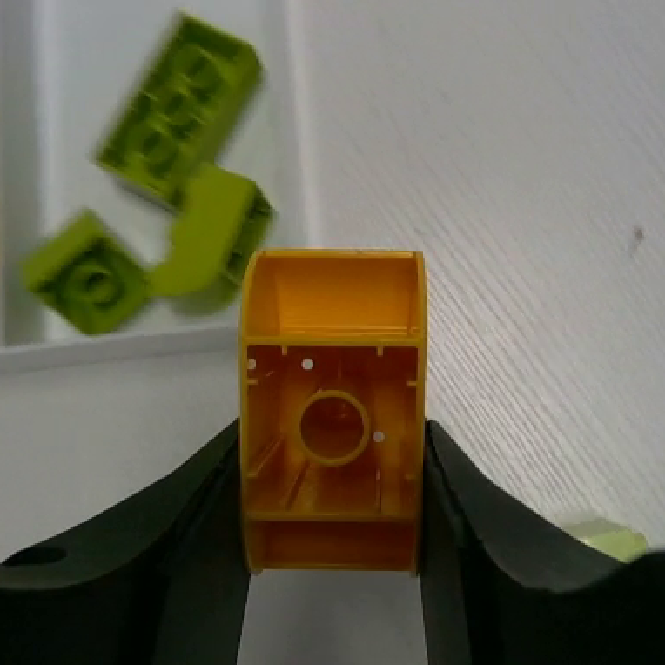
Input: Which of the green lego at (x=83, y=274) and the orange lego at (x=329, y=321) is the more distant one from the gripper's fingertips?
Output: the green lego
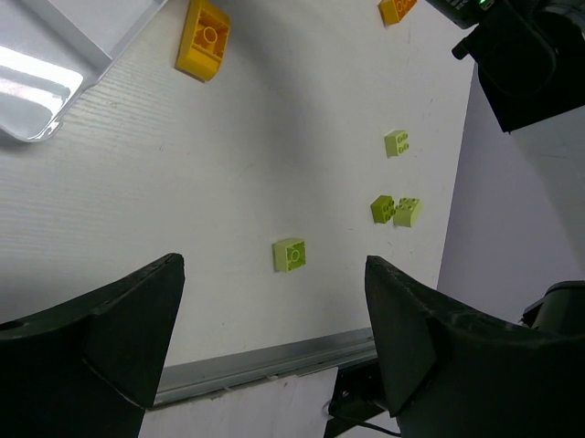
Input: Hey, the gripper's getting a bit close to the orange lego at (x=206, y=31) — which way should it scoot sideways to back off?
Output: right
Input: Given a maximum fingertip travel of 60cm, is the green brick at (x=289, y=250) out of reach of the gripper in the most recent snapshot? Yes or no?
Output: no
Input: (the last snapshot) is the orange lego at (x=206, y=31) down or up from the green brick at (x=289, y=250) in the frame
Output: up
